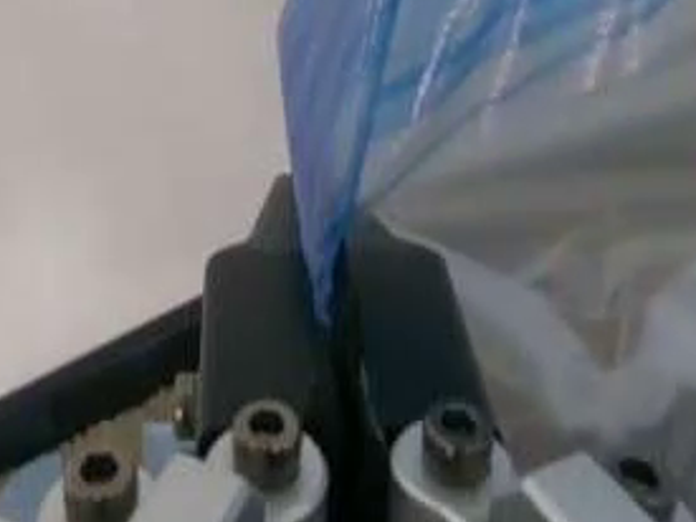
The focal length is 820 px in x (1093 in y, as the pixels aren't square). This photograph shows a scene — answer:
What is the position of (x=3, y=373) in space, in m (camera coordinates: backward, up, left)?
(-0.440, -0.048, 0.192)

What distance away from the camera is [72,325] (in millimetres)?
444

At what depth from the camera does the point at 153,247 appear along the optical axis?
0.437 metres

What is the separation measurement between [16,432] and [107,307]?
0.279 feet

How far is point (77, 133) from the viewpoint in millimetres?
368

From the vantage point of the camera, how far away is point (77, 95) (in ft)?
1.164

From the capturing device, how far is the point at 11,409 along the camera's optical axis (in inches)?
18.00

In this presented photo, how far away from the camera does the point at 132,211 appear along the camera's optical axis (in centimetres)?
41.4

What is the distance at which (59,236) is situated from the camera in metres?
0.401

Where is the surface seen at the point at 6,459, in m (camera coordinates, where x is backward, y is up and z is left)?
(-0.476, -0.090, 0.205)

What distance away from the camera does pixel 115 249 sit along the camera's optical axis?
425 millimetres

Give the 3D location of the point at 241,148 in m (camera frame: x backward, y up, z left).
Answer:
(-0.424, 0.044, 0.056)

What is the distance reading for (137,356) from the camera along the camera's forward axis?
1.576ft
